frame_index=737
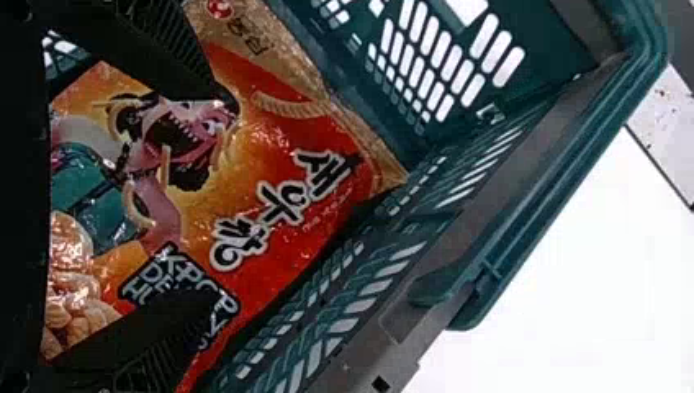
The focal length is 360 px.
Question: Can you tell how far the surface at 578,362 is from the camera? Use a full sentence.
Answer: The camera sees the surface at 578,362 at a depth of 380 millimetres.

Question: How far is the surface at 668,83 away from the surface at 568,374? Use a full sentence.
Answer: The segment joining the surface at 668,83 and the surface at 568,374 has a length of 1661 millimetres.

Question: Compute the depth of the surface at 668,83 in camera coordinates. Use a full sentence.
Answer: The camera is separated from the surface at 668,83 by 1449 millimetres.

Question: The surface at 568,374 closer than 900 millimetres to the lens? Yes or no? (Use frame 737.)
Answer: yes

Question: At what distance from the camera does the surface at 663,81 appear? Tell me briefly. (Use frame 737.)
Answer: The depth of the surface at 663,81 is 1443 millimetres.

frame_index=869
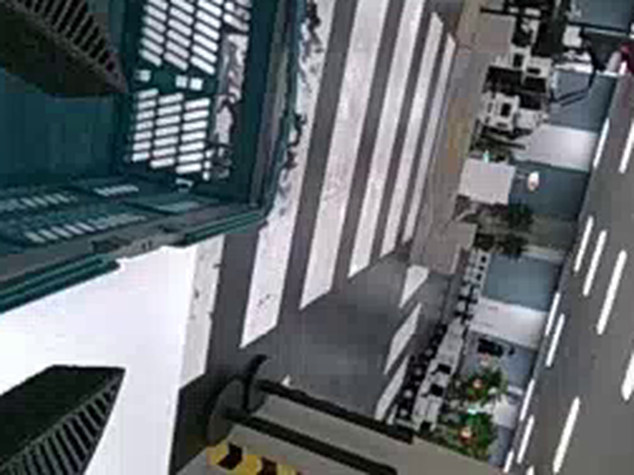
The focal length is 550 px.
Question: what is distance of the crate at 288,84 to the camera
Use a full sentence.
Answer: The camera is separated from the crate at 288,84 by 418 millimetres.

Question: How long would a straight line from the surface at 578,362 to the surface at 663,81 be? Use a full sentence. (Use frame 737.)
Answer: Going straight from the surface at 578,362 to the surface at 663,81 covers 1627 millimetres.

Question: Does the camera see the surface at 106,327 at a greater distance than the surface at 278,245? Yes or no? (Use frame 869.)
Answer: no

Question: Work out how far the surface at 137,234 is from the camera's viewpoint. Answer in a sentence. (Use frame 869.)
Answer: The distance between the camera and the surface at 137,234 comes out to 326 millimetres.

